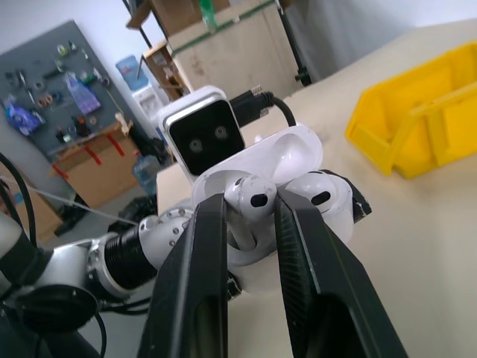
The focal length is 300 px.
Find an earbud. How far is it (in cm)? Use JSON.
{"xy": [250, 195], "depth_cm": 9.3}
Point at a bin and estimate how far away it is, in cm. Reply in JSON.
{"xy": [413, 123], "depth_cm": 27.9}
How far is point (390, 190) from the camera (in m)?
0.321
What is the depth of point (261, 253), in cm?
10.9
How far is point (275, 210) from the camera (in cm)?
9.3
